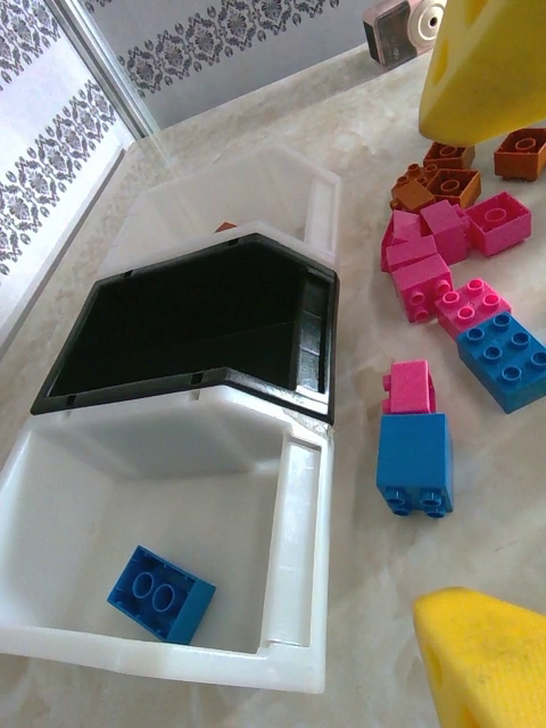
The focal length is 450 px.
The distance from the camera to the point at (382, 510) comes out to 23 cm.
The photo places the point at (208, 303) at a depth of 34 cm.
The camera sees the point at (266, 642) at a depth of 18 cm.
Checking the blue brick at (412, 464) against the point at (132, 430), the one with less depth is the blue brick at (412, 464).
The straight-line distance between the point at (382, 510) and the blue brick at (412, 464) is 4 cm.
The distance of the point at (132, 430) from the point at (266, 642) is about 13 cm.
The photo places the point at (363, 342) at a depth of 31 cm.
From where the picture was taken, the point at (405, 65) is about 53 cm away.
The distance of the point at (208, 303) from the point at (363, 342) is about 12 cm.
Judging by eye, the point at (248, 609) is 23 cm from the camera.
